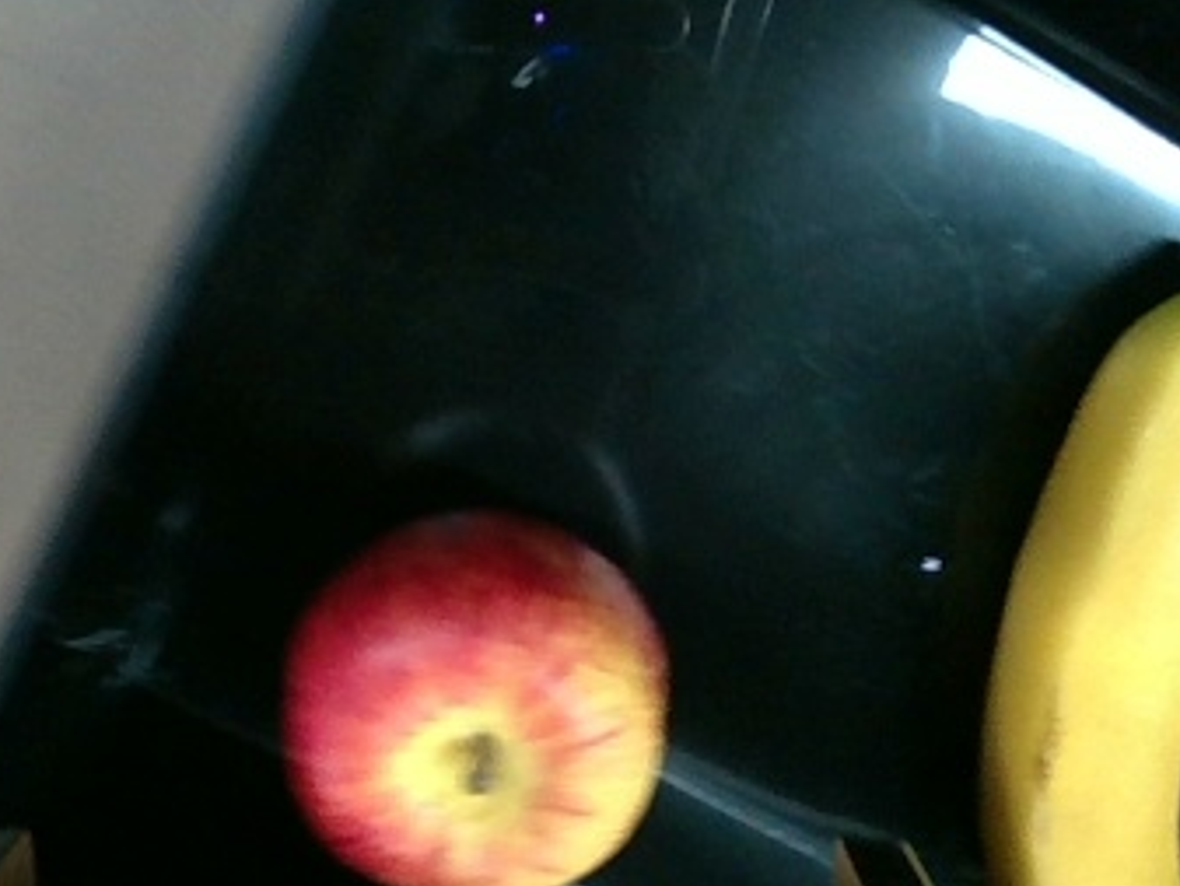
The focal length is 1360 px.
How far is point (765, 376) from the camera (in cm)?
28.9
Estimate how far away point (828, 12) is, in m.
0.268
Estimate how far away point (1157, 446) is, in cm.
25.3
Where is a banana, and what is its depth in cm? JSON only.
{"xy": [1132, 632], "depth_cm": 26.0}
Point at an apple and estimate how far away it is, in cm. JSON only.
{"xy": [477, 709], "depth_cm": 23.8}
